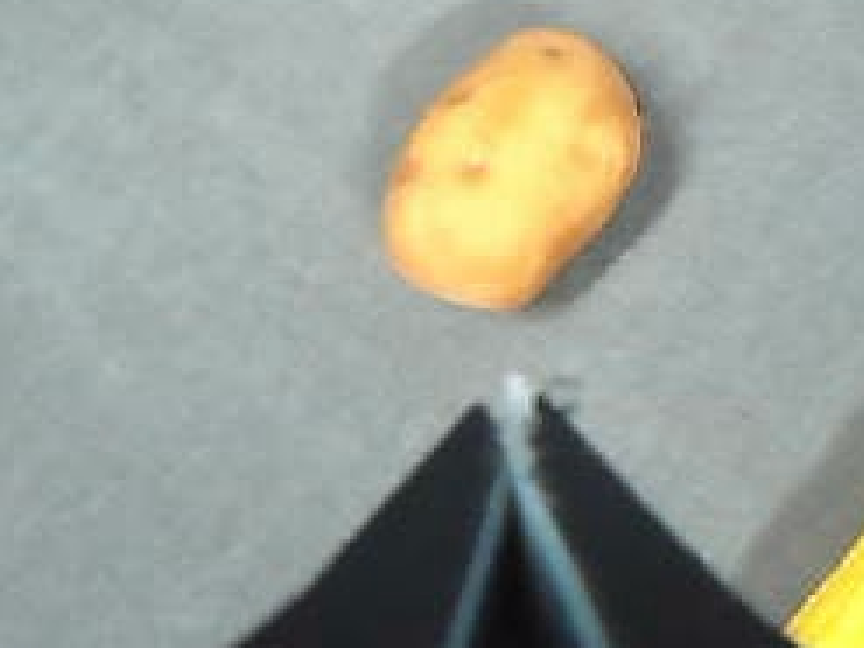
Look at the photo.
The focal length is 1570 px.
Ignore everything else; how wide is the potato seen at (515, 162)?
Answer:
5.9 cm
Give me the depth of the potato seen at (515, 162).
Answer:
44.5 cm
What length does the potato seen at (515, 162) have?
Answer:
8.8 cm
